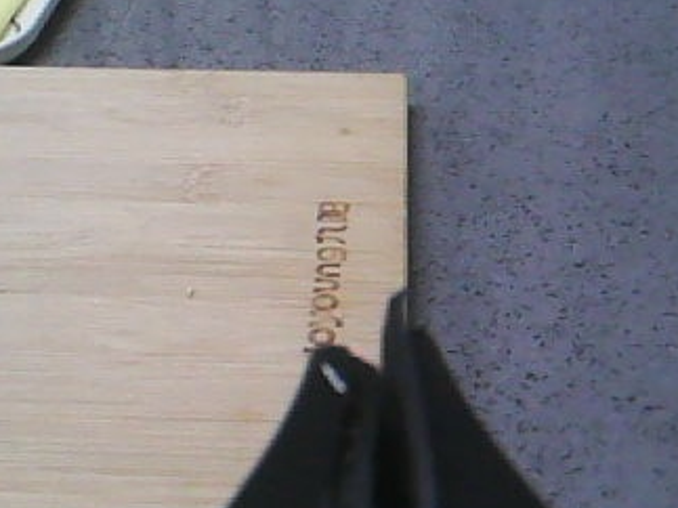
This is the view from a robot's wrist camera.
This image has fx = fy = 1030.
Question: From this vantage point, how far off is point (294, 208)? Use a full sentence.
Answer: Point (294, 208) sits 13.4in from the camera.

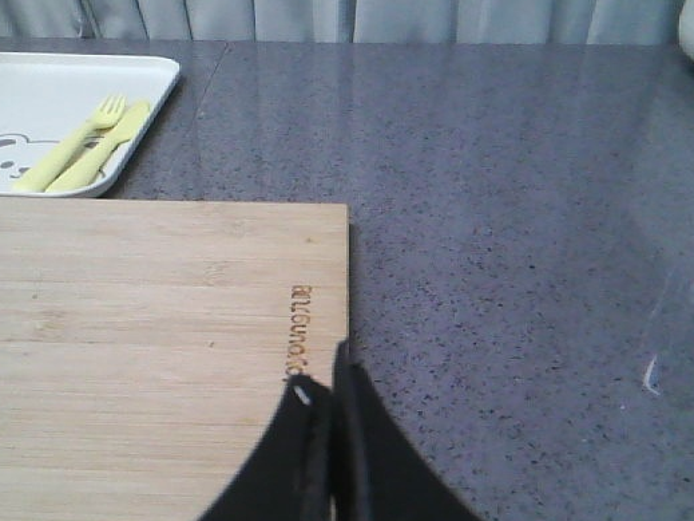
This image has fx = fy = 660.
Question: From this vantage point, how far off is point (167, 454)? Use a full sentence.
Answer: Point (167, 454) sits 10.1in from the camera.

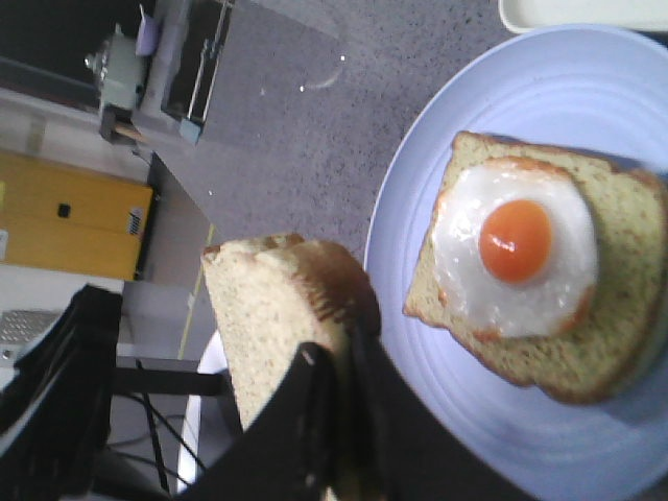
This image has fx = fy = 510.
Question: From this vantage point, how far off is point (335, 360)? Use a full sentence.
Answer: Point (335, 360) sits 4.0in from the camera.

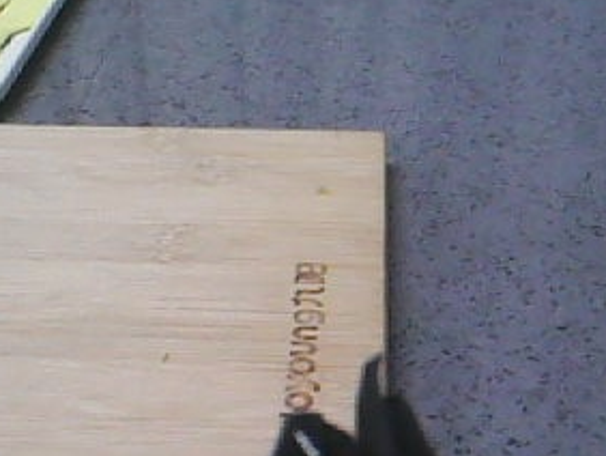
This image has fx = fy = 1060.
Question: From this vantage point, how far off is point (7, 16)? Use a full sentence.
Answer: Point (7, 16) sits 20.3in from the camera.

